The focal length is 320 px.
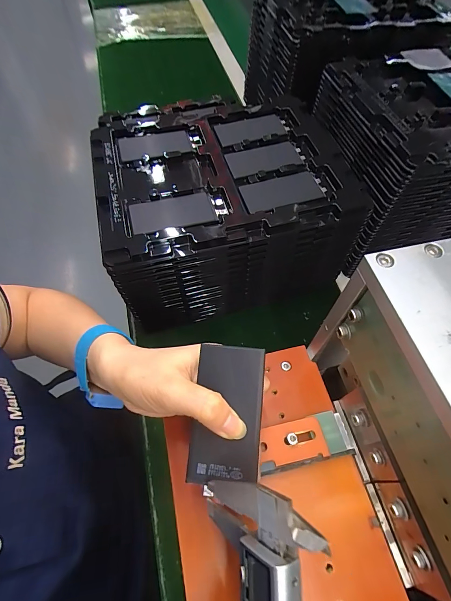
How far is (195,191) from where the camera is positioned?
334 mm

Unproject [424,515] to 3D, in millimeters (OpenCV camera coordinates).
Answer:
(115, 124, 182)

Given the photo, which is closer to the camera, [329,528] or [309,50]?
[329,528]

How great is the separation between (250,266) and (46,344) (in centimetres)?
23.2

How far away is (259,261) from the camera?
34.3 centimetres

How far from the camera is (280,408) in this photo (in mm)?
263

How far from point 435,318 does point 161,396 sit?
6.16 inches

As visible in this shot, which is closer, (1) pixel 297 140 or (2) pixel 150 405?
(2) pixel 150 405

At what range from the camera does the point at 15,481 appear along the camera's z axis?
0.687 ft

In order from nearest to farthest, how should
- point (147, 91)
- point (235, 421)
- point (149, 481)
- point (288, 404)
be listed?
point (235, 421), point (288, 404), point (149, 481), point (147, 91)

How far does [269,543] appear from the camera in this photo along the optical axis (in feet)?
0.47

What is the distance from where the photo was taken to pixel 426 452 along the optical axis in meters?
0.16

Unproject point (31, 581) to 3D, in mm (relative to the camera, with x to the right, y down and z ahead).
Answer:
(-122, 177, 198)

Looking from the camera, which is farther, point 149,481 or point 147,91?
point 147,91

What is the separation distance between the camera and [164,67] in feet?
3.24

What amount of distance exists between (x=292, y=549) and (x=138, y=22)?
1283 mm

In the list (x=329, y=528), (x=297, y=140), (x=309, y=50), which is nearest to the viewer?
(x=329, y=528)

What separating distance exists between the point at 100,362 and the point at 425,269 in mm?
220

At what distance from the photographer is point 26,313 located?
349 mm

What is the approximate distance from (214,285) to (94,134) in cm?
23.4

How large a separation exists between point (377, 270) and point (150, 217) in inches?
9.90

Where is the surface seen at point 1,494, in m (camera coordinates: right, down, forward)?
(-0.144, 0.125, 0.203)

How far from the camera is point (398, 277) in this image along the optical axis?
16.6 centimetres
